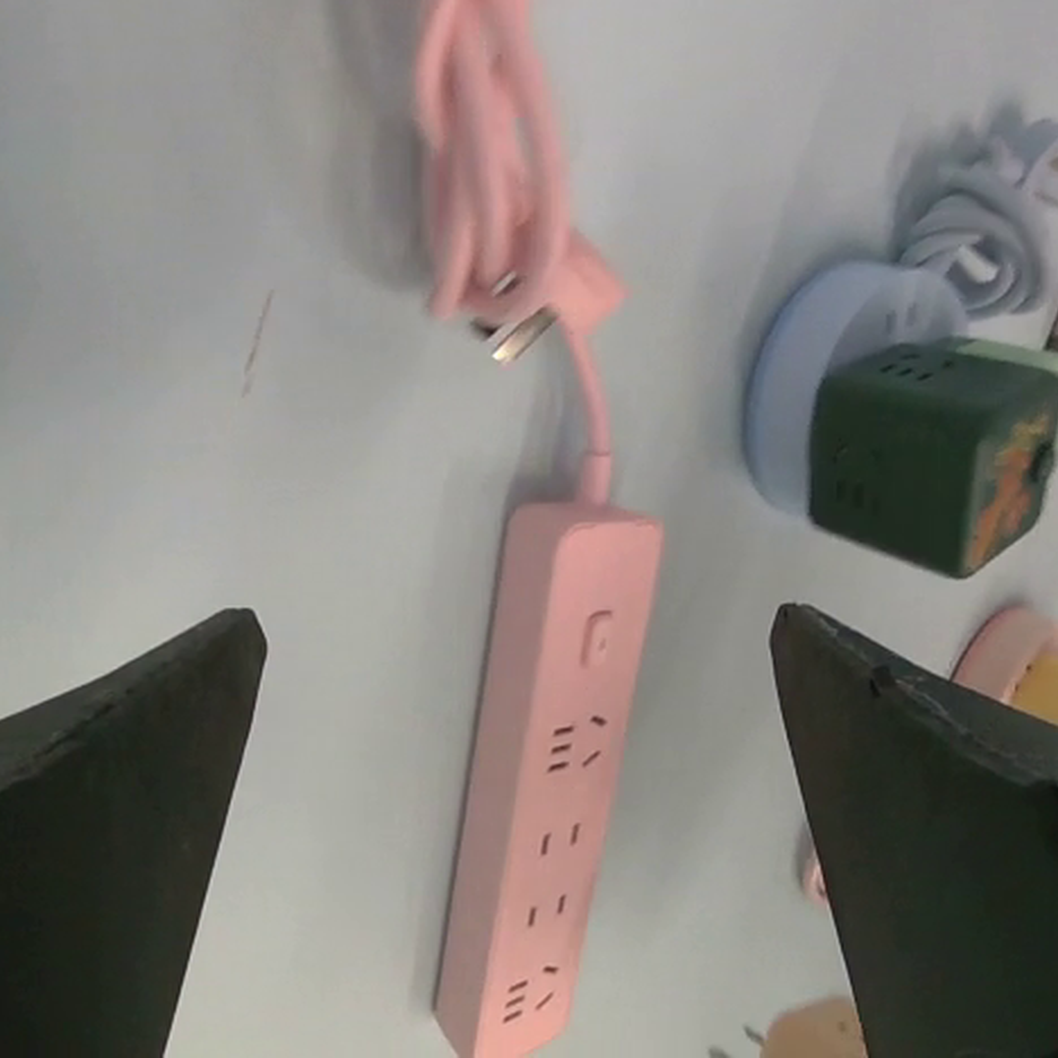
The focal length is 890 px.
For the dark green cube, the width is 76 millimeters.
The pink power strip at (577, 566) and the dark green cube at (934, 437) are 111 millimeters apart.
